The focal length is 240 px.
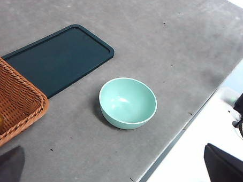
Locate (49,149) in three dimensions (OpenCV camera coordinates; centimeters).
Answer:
(-13.4, 10.9, 45.0)

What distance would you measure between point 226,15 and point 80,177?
0.787 metres

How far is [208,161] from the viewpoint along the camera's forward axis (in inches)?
4.64

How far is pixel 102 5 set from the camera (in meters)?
0.803

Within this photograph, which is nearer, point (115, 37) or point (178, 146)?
point (178, 146)

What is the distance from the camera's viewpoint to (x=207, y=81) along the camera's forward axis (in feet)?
2.143

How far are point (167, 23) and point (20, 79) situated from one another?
524 millimetres

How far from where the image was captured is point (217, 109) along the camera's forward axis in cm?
59.2

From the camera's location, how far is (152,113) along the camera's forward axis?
1.600ft

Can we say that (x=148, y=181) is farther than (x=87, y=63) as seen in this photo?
No

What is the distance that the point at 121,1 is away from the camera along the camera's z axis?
2.755ft

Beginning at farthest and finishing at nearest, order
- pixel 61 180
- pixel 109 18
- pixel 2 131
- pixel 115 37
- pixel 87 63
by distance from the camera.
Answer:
pixel 109 18
pixel 115 37
pixel 87 63
pixel 2 131
pixel 61 180

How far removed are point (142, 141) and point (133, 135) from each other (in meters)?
0.022

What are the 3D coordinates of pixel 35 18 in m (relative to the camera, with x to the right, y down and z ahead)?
(-0.246, -0.209, 0.695)

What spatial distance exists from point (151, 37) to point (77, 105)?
0.342m

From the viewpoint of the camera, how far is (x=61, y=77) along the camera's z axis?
56.5 centimetres

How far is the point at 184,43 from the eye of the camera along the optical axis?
747 millimetres

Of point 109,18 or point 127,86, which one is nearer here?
point 127,86

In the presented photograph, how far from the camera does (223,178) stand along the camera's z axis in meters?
0.104

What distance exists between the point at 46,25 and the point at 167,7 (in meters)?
0.433

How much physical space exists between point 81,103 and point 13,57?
20.8cm

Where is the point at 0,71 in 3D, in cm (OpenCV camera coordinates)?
(-24.4, -3.9, 48.5)

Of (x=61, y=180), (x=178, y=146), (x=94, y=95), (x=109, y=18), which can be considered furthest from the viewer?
(x=109, y=18)
